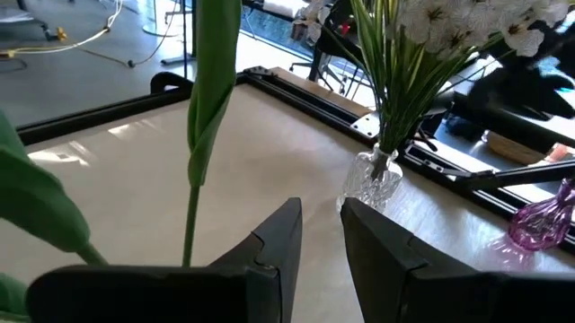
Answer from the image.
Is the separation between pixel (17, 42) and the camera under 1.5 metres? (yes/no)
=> no
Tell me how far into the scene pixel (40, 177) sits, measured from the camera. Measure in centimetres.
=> 7.7 centimetres
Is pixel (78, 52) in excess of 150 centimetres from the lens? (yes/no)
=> yes
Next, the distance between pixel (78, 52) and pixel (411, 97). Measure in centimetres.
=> 371.3 centimetres
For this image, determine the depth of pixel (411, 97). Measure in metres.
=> 0.281 metres
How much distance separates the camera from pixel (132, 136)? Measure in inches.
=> 17.4 inches
